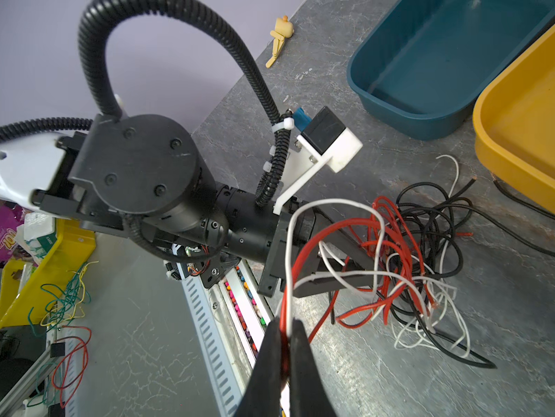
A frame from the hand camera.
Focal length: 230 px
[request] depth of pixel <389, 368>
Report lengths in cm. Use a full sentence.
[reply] Pixel <389, 368> lies at roughly 25.6 centimeters from the camera.
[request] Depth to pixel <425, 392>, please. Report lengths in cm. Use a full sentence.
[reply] The camera sees pixel <425, 392> at a depth of 23.6 centimeters.
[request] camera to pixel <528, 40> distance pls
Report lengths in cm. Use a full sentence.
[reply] From the viewpoint of this photo, pixel <528, 40> is 21.5 centimeters away.
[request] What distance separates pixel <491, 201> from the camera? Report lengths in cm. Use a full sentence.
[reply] The range from the camera to pixel <491, 201> is 25.0 centimeters.
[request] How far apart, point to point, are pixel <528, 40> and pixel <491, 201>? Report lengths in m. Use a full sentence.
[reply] From pixel <528, 40> to pixel <491, 201> it is 0.149 meters.
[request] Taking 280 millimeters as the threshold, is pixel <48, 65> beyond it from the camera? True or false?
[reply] true
